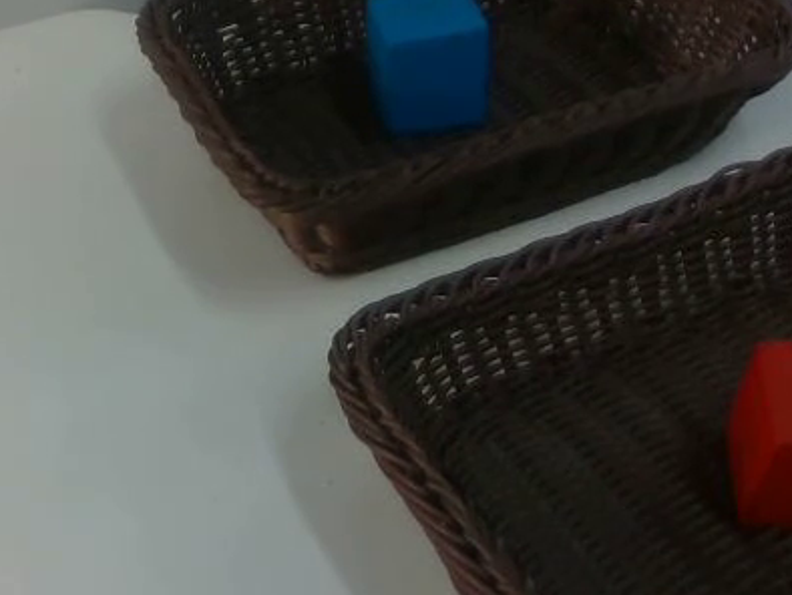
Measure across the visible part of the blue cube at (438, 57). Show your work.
True size: about 5.9 cm
Endpoints: (368, 67), (492, 51)
Size in the image = sqrt((492 - 368)^2 + (67 - 51)^2) = 125 px
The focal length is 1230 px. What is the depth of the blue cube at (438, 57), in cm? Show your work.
Depth = focal length * true size / size in the image = 1230 * 5.9 / 125 = 58.1 cm
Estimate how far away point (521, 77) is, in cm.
65.0
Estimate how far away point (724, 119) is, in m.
0.60
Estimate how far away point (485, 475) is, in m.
0.48
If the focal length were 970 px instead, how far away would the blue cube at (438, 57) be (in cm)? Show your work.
Depth = focal length * true size / size in the image = 970 * 5.9 / 125 = 45.8 cm
